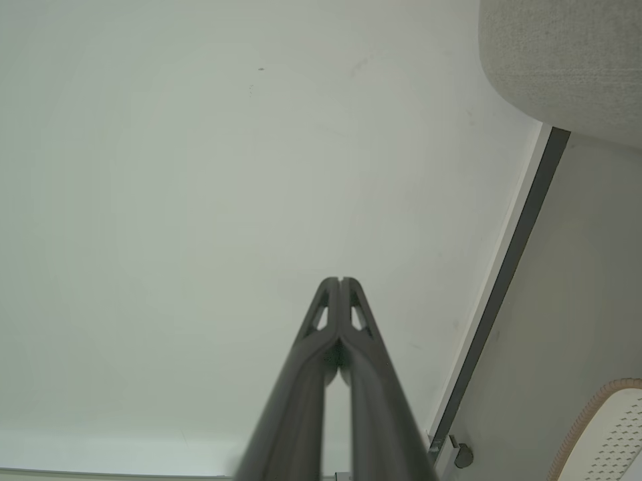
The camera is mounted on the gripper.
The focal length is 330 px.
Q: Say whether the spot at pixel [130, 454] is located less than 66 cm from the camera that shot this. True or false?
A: False
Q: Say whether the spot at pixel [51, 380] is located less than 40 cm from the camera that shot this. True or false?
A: False
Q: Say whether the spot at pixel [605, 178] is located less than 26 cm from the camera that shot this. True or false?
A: False
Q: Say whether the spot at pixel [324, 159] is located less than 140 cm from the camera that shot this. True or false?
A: True
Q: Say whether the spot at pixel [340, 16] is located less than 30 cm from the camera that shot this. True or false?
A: False
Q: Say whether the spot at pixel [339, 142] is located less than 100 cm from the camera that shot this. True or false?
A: True
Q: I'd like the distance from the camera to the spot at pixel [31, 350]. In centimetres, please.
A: Around 83.0 cm
